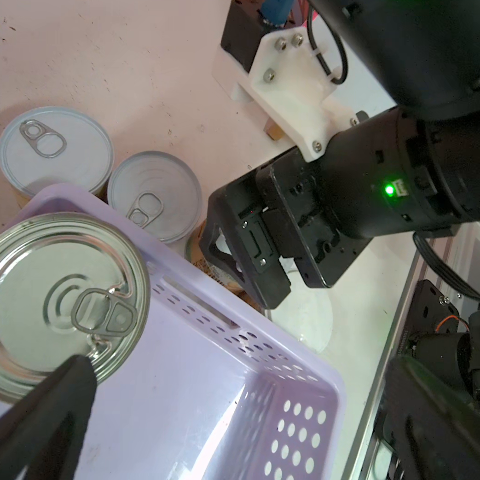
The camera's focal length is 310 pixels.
[request] Which would be closer to the fingertips, the can located at (51, 294) or the purple basket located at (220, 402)?
[reply] the can
